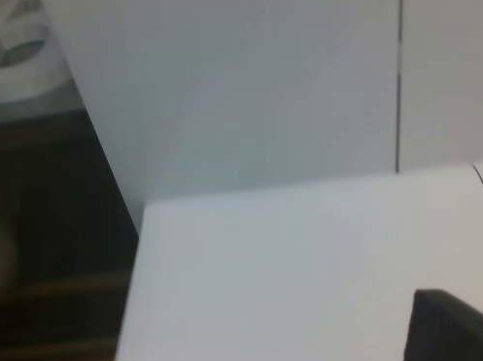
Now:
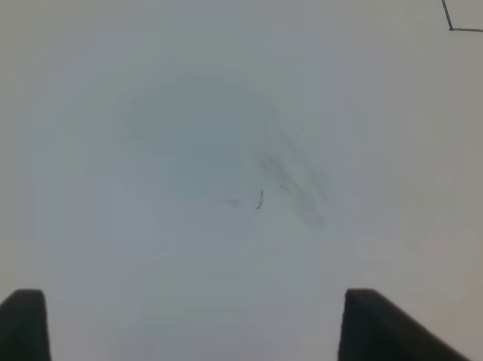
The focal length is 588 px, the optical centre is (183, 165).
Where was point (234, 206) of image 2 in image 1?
out of view
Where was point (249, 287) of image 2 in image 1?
out of view
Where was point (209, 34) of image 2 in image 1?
[354, 336]
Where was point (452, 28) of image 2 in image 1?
out of view
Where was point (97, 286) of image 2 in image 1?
out of view
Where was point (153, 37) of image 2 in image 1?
[312, 345]
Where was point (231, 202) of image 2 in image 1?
out of view
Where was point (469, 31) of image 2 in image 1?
out of view
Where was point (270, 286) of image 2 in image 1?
out of view
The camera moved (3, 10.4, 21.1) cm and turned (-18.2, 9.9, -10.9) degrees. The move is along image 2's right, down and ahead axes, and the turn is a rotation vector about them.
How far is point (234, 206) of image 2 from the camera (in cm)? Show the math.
Match in image 1: out of view, so can't triangulate
Depth by eye ~ 40.4 cm
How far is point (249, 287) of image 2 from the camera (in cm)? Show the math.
Match in image 1: out of view, so can't triangulate
Depth by eye ~ 37.1 cm
